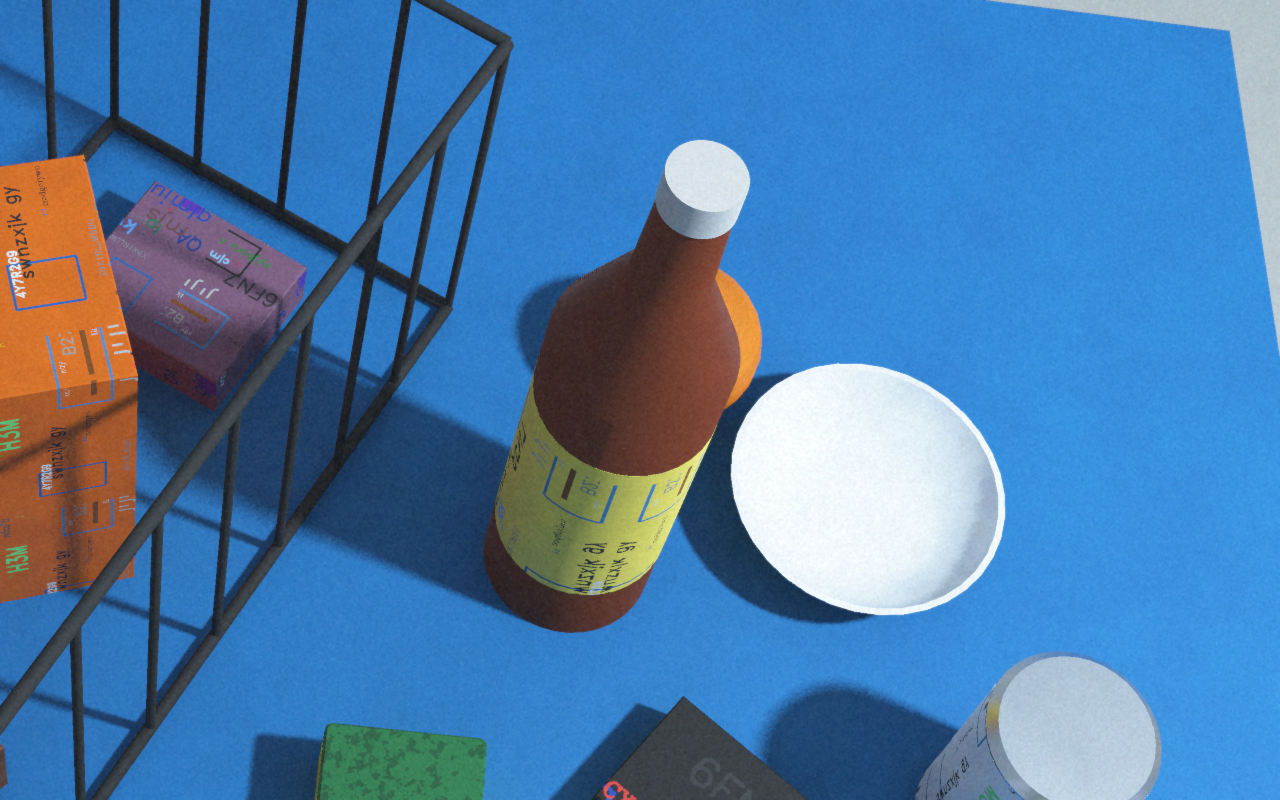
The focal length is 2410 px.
The range from the camera to the bottle at pixel column 621, row 408 is 90 centimeters.
In the real scene, the box at pixel column 198, row 293 and the bowl at pixel column 868, row 489 are separated by 32 centimeters, point to point.
The depth of the box at pixel column 198, row 293 is 109 centimeters.
Straight-line distance, the bottle at pixel column 621, row 408 to the surface at column 625, row 243: 28 centimeters.
From the viewpoint of this photo, the surface at column 625, row 243 is 118 centimeters away.
The direct distance between the surface at column 907, row 476 and the surface at column 740, row 307 works out to 12 centimeters.
